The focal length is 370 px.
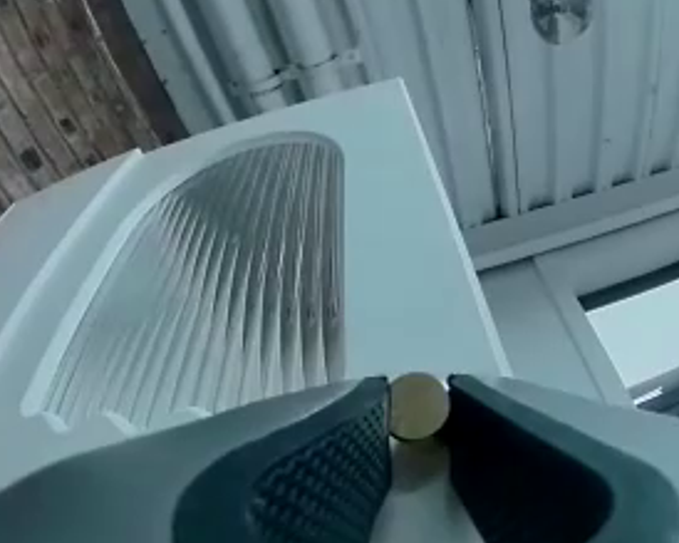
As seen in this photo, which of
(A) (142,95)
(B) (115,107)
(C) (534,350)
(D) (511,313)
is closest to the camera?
(B) (115,107)

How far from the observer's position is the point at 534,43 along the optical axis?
1.12 m

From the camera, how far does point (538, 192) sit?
1623mm

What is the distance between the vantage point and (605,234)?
1.54 metres

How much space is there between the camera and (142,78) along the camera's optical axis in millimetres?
860

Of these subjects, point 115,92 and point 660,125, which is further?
point 660,125

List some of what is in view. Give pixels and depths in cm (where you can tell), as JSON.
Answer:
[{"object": "ribbed glass panel", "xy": [219, 281]}, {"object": "small brass knob", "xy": [417, 405], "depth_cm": 10.5}]

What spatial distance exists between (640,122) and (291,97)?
1.58 metres

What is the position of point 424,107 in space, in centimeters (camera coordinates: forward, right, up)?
(135.8, 33.0, 64.7)

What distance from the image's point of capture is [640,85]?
1178 mm

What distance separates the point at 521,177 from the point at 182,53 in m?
1.46

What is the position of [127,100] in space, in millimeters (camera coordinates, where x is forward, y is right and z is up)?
(802, -524, 387)

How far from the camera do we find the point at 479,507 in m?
0.09

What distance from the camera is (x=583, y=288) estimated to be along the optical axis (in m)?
1.66

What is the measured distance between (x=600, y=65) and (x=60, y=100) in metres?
1.77

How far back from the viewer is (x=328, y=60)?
2.882ft

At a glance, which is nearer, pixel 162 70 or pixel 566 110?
pixel 162 70

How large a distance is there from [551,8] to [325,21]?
75.7 cm
